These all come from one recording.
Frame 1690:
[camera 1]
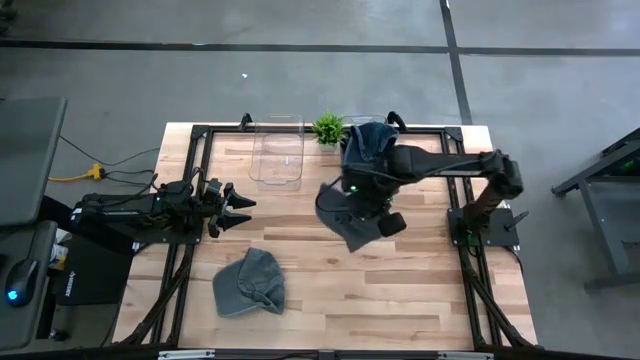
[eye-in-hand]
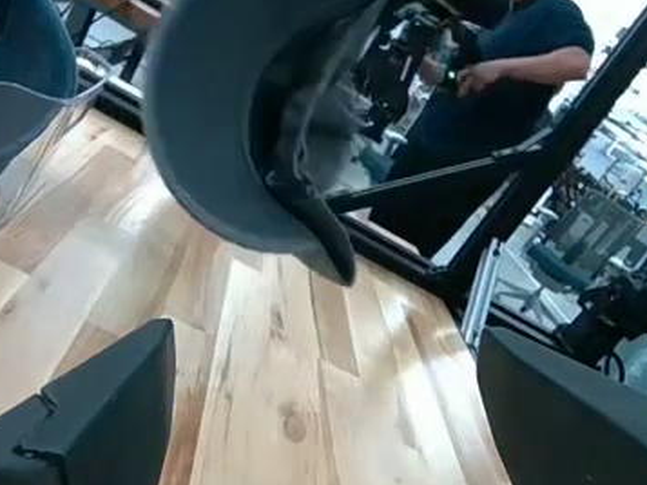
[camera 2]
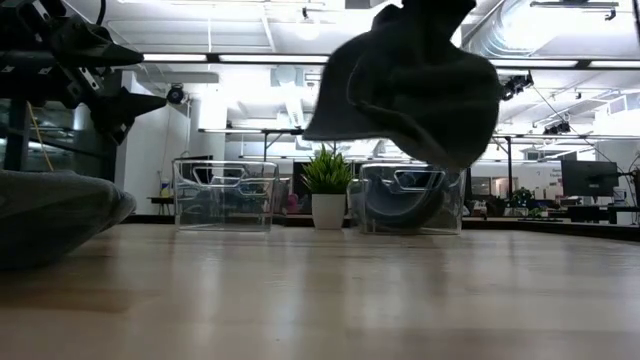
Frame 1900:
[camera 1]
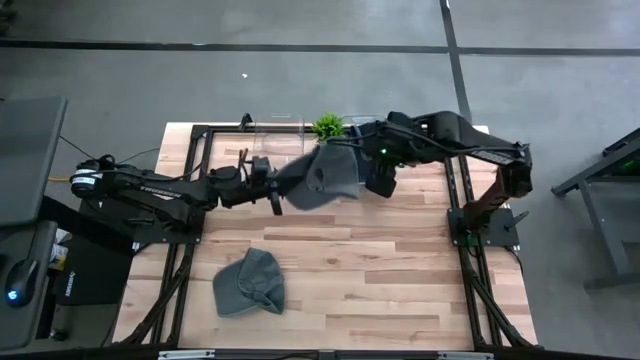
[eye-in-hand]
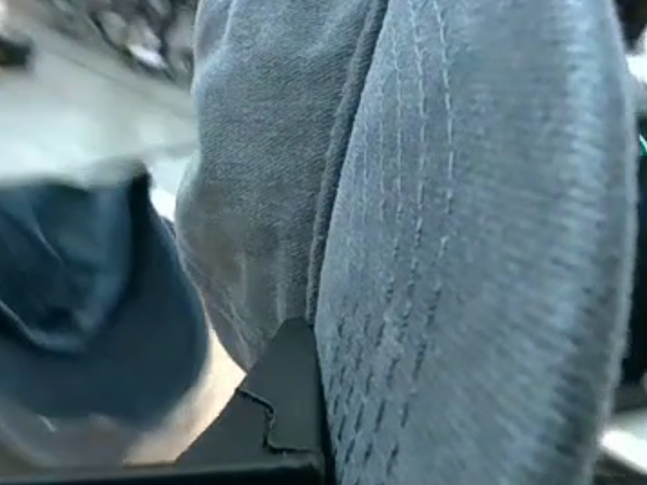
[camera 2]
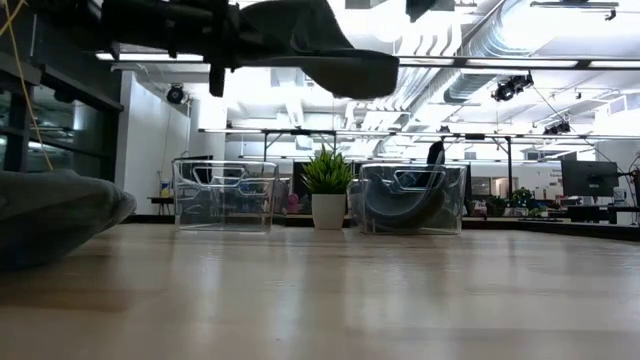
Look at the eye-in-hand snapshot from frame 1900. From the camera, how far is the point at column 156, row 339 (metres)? 0.388
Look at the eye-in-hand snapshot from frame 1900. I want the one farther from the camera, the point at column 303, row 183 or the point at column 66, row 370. point at column 66, row 370
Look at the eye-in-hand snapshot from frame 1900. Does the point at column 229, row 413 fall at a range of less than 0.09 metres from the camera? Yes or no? Yes.
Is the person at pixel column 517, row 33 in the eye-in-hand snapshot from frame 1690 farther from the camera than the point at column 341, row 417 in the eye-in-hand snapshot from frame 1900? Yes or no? Yes.
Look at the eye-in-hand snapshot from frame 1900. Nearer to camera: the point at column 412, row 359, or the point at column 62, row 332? point at column 412, row 359
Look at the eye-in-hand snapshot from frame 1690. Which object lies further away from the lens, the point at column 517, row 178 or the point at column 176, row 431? point at column 517, row 178
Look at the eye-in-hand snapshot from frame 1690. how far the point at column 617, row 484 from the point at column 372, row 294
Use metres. 0.627
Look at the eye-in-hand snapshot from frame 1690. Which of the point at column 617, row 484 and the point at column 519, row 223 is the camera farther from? point at column 519, row 223
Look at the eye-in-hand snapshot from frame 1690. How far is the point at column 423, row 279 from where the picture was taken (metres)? 0.822
